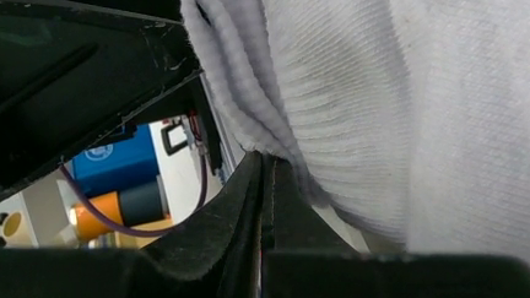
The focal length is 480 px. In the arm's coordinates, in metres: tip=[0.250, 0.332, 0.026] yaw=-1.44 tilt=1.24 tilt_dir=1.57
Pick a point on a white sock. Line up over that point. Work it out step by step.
White sock: at (434, 32)
Going straight down, the gripper lands at: (309, 151)
Offset right in the image ≈ 0.041 m
Offset up in the image ≈ 0.071 m
Image right, in the arm's axes = (cos(yaw), sin(yaw)) = (cos(-1.44), sin(-1.44)) = (0.130, -0.991)
Image up, in the arm's axes = (-sin(yaw), cos(yaw)) = (0.991, 0.130)
Move = offset right * image right + offset up * image up = 0.041 * (0.130, -0.991) + 0.071 * (0.991, 0.130) = (0.076, -0.031) m
Goal = tip + move = (0.250, 0.332) + (0.076, -0.031) = (0.326, 0.301) m
Length of the move = sqrt(0.076^2 + (-0.031)^2) = 0.082 m
Already lined up (within 0.02 m)? 0.082 >= 0.02, so no
